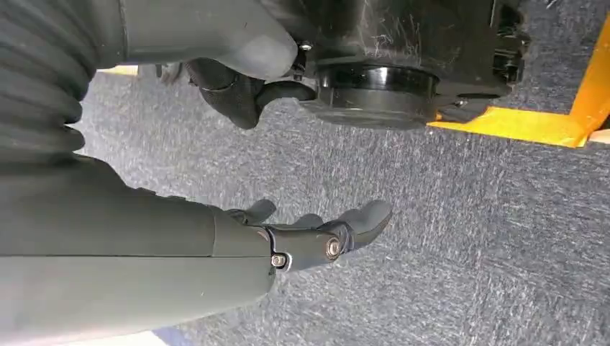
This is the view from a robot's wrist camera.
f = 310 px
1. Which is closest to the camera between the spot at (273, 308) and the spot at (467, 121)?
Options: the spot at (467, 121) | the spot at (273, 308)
the spot at (467, 121)
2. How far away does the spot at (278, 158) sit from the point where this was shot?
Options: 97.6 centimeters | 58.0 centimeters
97.6 centimeters
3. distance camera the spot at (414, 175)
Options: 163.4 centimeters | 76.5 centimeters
76.5 centimeters
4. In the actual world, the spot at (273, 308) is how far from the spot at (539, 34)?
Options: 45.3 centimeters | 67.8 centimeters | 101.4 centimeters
101.4 centimeters
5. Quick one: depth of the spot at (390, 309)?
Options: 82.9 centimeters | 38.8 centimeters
82.9 centimeters
